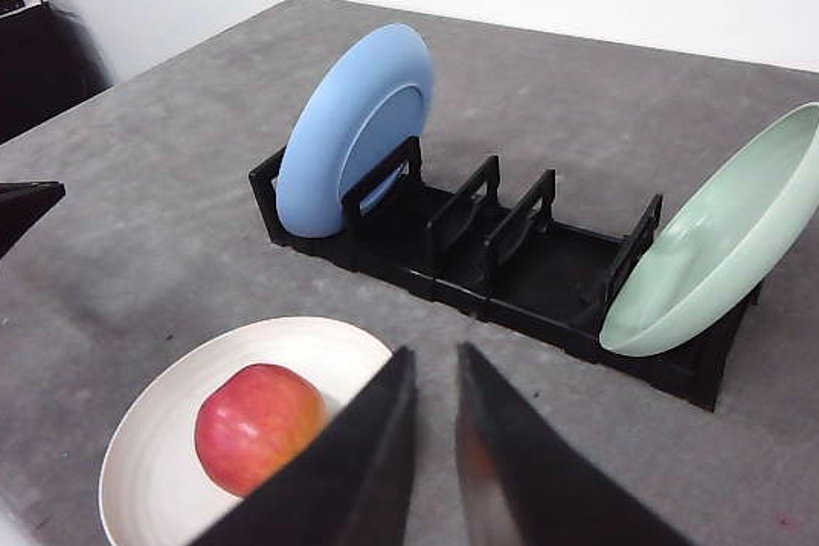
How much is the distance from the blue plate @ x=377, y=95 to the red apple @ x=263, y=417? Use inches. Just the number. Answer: 9.7
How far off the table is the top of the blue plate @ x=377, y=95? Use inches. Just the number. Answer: 7.2
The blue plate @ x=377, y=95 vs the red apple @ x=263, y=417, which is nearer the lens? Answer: red apple
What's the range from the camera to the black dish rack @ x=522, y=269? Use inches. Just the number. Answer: 22.2
